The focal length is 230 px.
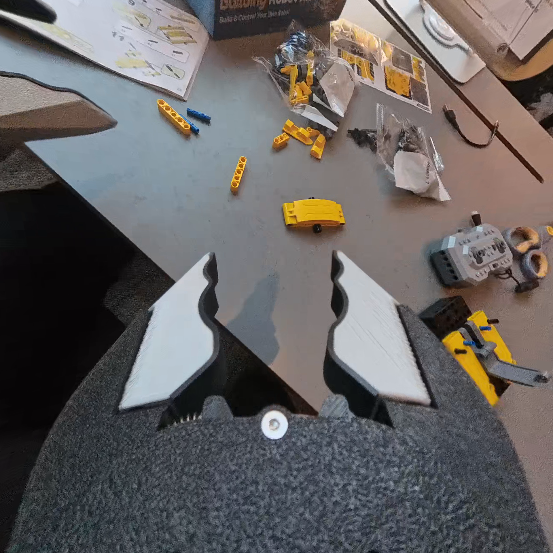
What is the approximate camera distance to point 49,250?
26.9cm

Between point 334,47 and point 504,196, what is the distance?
1.187ft

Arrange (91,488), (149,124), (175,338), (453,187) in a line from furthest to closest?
(453,187) > (149,124) > (175,338) > (91,488)

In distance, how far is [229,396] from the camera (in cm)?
55.3

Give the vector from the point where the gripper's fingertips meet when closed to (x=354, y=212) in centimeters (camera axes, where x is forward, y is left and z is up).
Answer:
(12.5, -9.4, 6.3)

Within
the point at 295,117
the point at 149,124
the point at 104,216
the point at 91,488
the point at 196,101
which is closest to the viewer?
the point at 91,488

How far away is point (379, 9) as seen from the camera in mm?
419

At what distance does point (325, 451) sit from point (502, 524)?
32mm

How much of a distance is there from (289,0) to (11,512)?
0.570 m

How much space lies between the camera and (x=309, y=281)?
235 mm

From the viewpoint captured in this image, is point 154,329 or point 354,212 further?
point 354,212

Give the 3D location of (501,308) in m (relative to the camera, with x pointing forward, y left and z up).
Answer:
(0.312, -0.303, -0.043)

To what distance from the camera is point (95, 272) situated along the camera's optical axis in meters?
0.308

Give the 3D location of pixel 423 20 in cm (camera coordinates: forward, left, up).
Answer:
(44.7, -28.4, 49.2)

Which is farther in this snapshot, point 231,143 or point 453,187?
point 453,187

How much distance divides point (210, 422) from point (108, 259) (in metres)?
0.360

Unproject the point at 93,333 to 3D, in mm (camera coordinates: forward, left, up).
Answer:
(266, 210, -65)

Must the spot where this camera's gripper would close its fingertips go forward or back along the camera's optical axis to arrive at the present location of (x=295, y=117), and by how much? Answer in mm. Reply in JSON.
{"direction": "forward", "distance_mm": 135}

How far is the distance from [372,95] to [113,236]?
436 millimetres

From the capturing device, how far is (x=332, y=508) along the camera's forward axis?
40 millimetres

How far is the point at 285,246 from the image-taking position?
9.33 inches

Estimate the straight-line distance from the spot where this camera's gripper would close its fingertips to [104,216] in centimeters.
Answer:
15.1

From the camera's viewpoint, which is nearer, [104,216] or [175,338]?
[175,338]

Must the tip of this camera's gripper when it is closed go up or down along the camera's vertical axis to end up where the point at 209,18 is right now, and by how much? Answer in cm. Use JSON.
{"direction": "up", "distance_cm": 27.7}

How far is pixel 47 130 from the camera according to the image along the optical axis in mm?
115

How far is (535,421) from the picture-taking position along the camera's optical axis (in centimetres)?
27.7

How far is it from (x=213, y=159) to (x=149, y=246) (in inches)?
4.37
